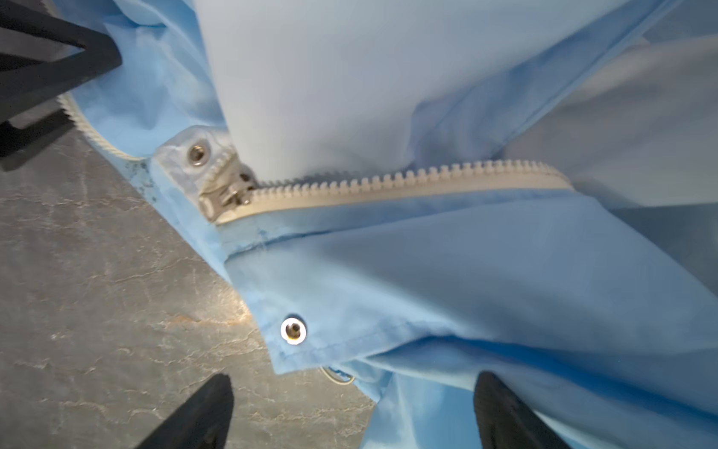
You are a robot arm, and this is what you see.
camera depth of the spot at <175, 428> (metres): 0.070
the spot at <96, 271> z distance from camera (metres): 0.246
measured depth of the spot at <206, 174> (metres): 0.129
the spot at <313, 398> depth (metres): 0.258
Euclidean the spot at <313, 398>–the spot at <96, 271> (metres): 0.218
